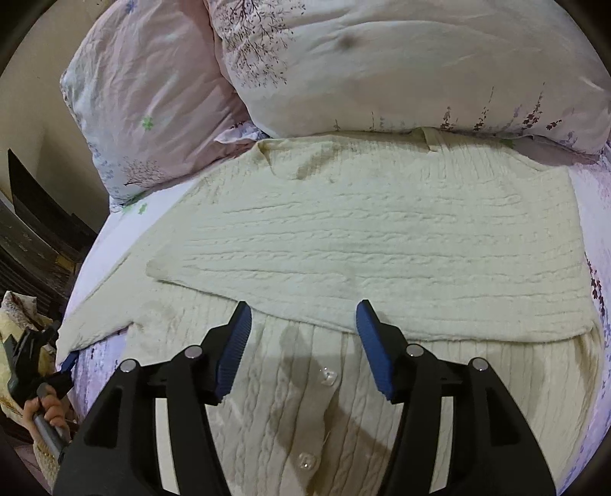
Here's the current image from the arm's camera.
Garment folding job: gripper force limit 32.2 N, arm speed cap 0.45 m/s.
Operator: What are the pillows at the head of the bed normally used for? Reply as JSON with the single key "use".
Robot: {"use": "resting the head on while sleeping"}
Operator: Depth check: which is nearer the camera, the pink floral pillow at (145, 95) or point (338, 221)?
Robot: point (338, 221)
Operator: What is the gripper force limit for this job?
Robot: The gripper force limit is 32.2 N.
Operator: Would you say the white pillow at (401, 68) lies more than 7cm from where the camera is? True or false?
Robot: true
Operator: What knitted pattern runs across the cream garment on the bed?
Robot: Cable-knit rows
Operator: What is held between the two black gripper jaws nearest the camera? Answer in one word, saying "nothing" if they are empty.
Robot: Nothing
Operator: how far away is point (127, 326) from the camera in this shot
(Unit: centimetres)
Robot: 21.5cm
